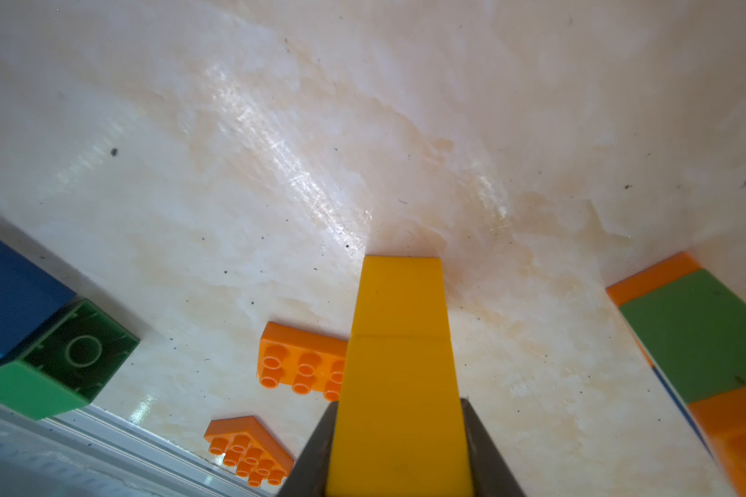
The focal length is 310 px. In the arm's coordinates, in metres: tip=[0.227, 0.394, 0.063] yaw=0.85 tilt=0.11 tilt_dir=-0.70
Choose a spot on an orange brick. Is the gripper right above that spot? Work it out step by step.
Orange brick: pixel (302, 359)
Going straight down, the gripper lands at: (396, 293)
Offset right in the picture: about -0.045 m
Offset up in the picture: about -0.030 m
Picture right, in the arm's axes = (cos(yaw), sin(yaw)) = (cos(0.85), sin(0.85)) = (0.660, 0.751)
Picture up, in the arm's axes = (-sin(yaw), cos(yaw)) = (-0.751, 0.660)
Move = offset right * picture right + offset up * picture up = -0.045 * (0.660, 0.751) + (-0.030) * (-0.751, 0.660) = (-0.007, -0.054) m
Target = tip + move = (0.227, 0.394) + (-0.007, -0.054) = (0.220, 0.340) m
Distance to move = sqrt((-0.007)^2 + (-0.054)^2) = 0.054 m
Lined up (within 0.02 m)? 0.054 >= 0.02, so no
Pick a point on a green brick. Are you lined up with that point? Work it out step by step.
Green brick: pixel (717, 349)
Going straight down, the gripper lands at: (396, 293)
Offset right in the picture: about 0.104 m
Offset up in the picture: about 0.013 m, after correcting for the viewing angle (in raw pixels, the point is below the landing spot)
Picture right, in the arm's axes = (cos(yaw), sin(yaw)) = (cos(0.85), sin(0.85)) = (0.660, 0.751)
Picture up, in the arm's axes = (-sin(yaw), cos(yaw)) = (-0.751, 0.660)
Move = offset right * picture right + offset up * picture up = 0.104 * (0.660, 0.751) + 0.013 * (-0.751, 0.660) = (0.059, 0.087) m
Target = tip + move = (0.227, 0.394) + (0.059, 0.087) = (0.286, 0.481) m
Distance to move = sqrt(0.059^2 + 0.087^2) = 0.105 m
Lined up (within 0.02 m)? 0.105 >= 0.02, so no
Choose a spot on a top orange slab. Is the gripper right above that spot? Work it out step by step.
Top orange slab: pixel (680, 265)
Going straight down, the gripper lands at: (396, 293)
Offset right in the picture: about 0.114 m
Offset up in the picture: about 0.020 m
Picture right, in the arm's axes = (cos(yaw), sin(yaw)) = (cos(0.85), sin(0.85)) = (0.660, 0.751)
Picture up, in the arm's axes = (-sin(yaw), cos(yaw)) = (-0.751, 0.660)
Move = offset right * picture right + offset up * picture up = 0.114 * (0.660, 0.751) + 0.020 * (-0.751, 0.660) = (0.060, 0.099) m
Target = tip + move = (0.227, 0.394) + (0.060, 0.099) = (0.287, 0.493) m
Distance to move = sqrt(0.060^2 + 0.099^2) = 0.116 m
Lined up (within 0.02 m)? 0.116 >= 0.02, so no
